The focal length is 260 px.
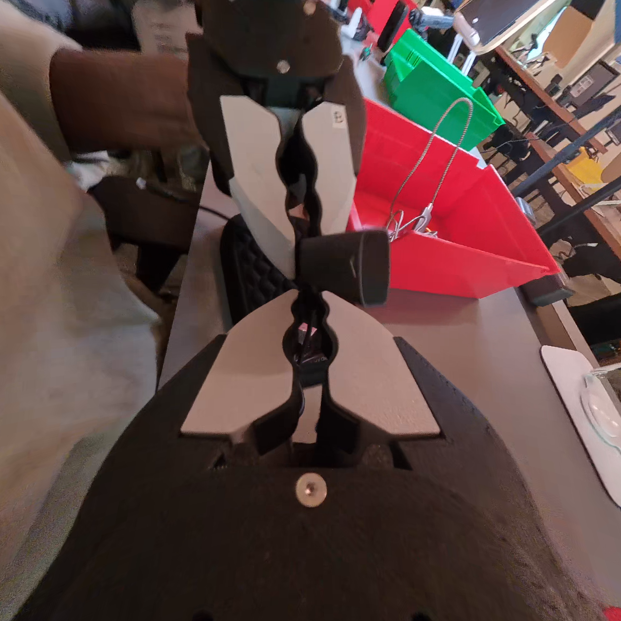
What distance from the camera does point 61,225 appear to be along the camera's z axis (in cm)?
13.7

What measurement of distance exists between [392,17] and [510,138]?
6.668 ft

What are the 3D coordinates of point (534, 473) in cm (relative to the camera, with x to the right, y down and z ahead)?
(25.9, 18.9, 30.2)

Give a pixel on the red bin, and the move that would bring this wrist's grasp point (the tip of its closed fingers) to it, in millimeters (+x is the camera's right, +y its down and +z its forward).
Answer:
(470, 268), offset (186, -40, 156)

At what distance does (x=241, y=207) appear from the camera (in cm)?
12.9

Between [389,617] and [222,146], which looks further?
[222,146]

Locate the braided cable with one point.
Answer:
[426, 149]

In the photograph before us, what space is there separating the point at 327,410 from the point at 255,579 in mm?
37

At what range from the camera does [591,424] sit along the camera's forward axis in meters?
0.396

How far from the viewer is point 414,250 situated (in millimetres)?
247

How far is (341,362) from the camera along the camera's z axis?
0.277 feet

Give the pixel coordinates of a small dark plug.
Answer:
(310, 361)

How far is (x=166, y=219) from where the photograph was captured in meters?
0.306

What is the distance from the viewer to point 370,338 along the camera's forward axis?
0.094 m

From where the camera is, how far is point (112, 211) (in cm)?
28.3

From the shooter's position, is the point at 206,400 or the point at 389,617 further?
the point at 206,400

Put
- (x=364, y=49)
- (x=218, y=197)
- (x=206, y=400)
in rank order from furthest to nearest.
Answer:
1. (x=364, y=49)
2. (x=218, y=197)
3. (x=206, y=400)

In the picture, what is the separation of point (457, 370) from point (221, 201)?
34.2 cm

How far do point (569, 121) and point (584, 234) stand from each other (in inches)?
35.42

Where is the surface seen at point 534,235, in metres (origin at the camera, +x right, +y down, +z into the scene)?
(0.316, -0.105, 0.368)
